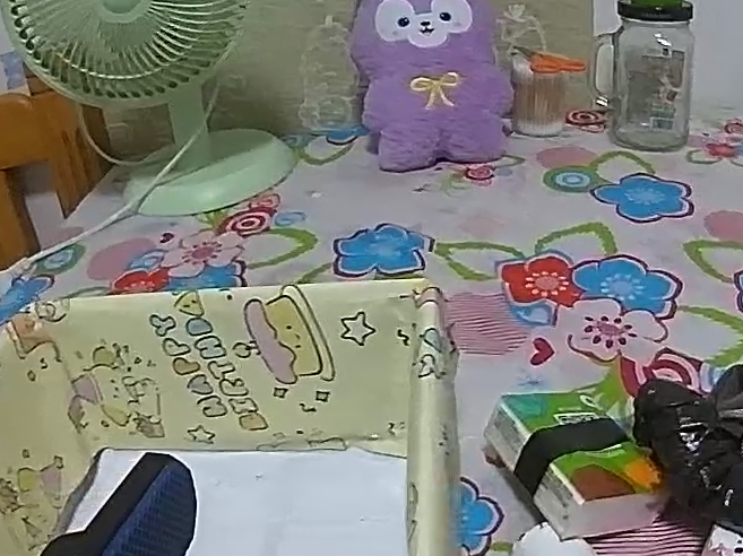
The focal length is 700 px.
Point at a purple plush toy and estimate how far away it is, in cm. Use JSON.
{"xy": [432, 62], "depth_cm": 60.7}
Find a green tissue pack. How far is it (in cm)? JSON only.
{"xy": [573, 466], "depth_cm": 26.7}
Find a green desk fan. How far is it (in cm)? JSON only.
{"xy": [143, 28], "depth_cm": 46.4}
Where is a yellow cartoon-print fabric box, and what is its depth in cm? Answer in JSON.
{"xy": [257, 379], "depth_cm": 29.0}
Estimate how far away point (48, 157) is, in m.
0.678
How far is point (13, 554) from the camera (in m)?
0.223
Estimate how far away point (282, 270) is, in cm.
48.7
